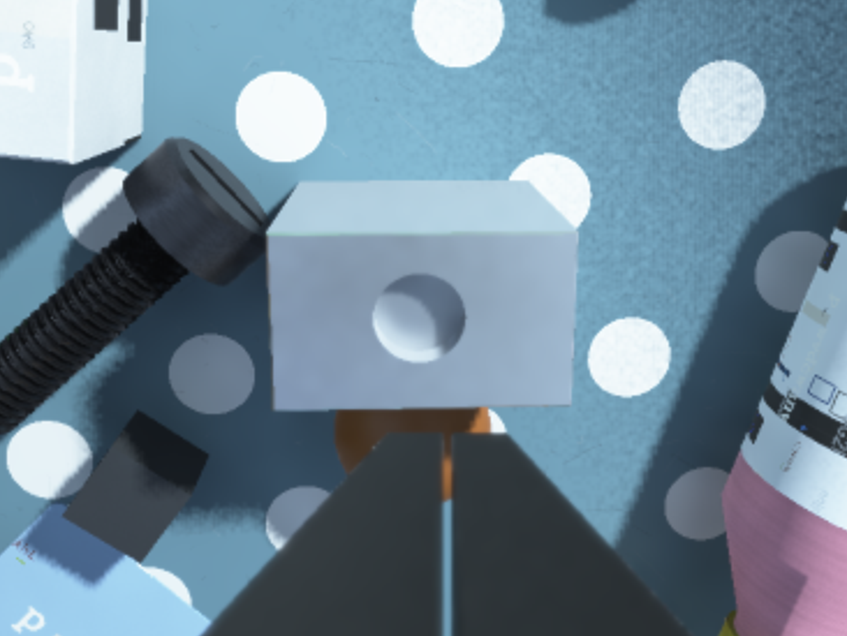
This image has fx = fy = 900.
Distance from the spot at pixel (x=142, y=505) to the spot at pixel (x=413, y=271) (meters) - 0.114 m
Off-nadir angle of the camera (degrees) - 17°
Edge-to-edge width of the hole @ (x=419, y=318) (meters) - 0.019 m
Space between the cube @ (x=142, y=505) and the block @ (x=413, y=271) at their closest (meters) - 0.052 m
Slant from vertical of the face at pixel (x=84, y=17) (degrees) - 2°
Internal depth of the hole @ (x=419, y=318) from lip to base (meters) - 0.007 m
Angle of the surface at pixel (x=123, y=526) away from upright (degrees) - 90°
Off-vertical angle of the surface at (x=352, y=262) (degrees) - 90°
